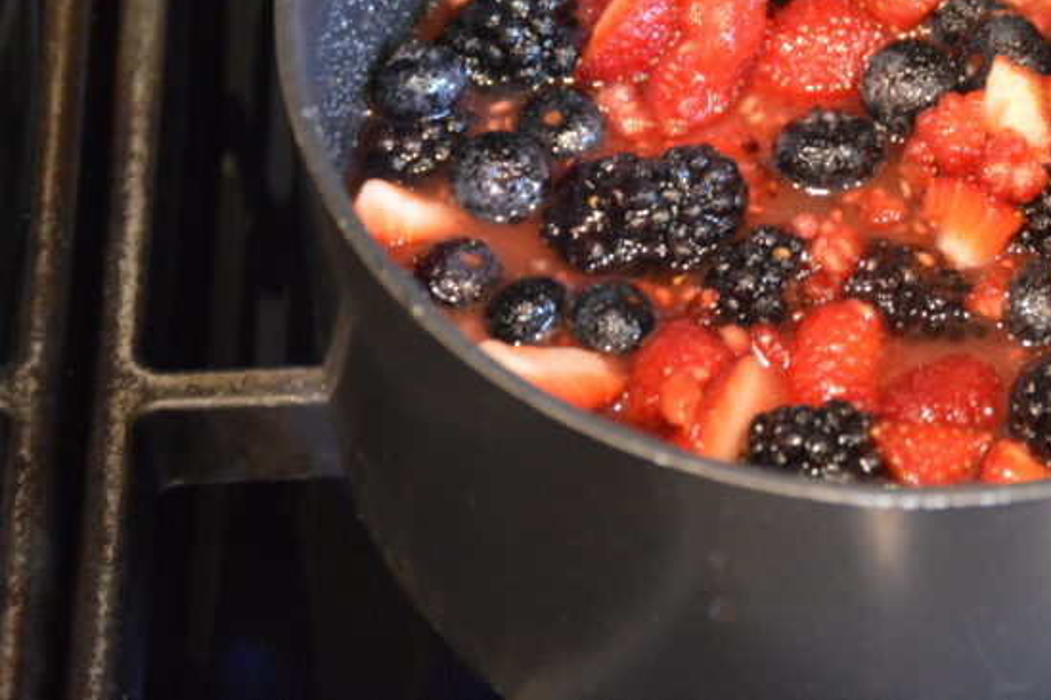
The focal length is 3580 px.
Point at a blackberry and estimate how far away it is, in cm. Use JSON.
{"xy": [646, 209], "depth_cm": 53.8}
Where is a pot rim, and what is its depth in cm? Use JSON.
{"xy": [952, 498], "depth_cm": 43.5}
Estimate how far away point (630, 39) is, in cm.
57.0
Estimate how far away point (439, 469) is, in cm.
47.4
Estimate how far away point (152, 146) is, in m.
0.543
